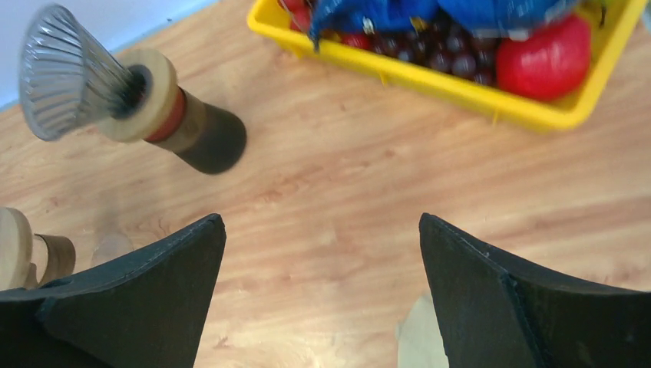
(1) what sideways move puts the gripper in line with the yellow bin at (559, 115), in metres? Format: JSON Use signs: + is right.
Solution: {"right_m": 0.196}
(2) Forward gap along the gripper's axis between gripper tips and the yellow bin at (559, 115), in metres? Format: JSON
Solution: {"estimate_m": 0.128}
